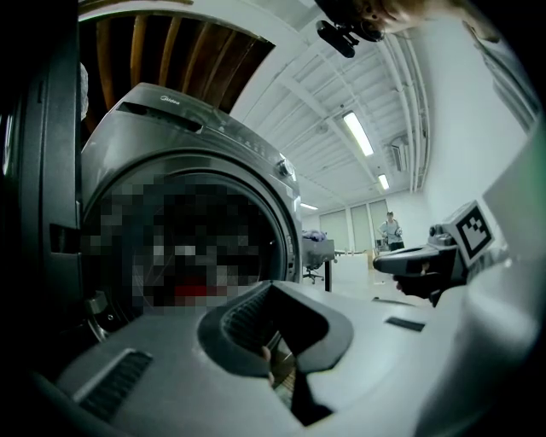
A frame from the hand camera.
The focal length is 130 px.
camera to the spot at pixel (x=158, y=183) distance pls around 165 millimeters
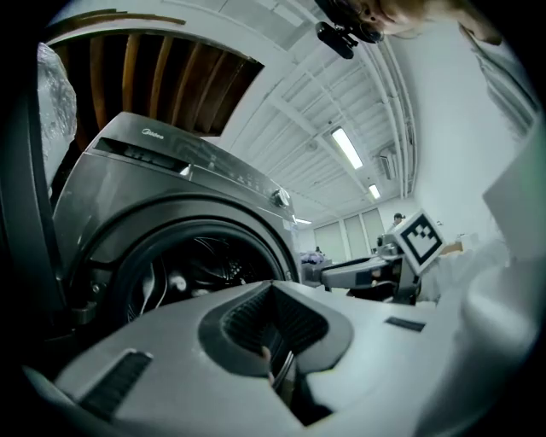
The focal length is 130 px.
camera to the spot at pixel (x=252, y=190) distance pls around 329 millimeters
